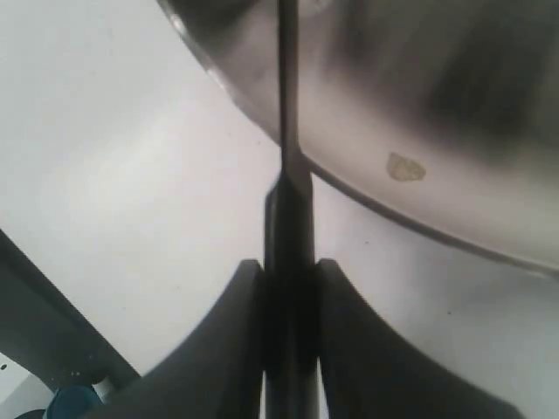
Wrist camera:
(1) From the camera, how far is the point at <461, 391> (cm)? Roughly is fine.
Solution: Close to 6 centimetres.
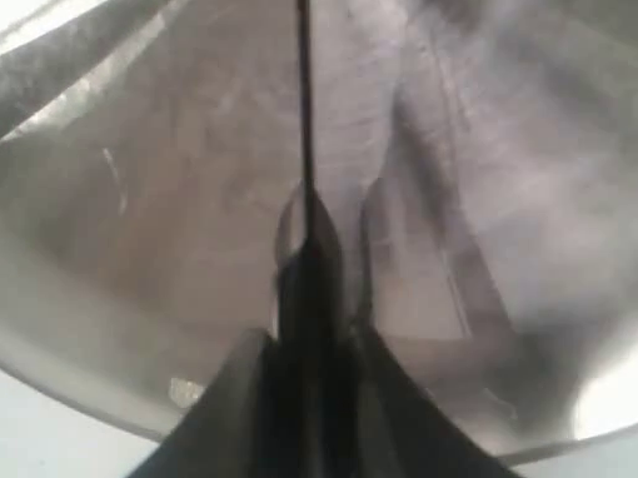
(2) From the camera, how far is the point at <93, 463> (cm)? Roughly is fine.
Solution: Close to 20 centimetres.
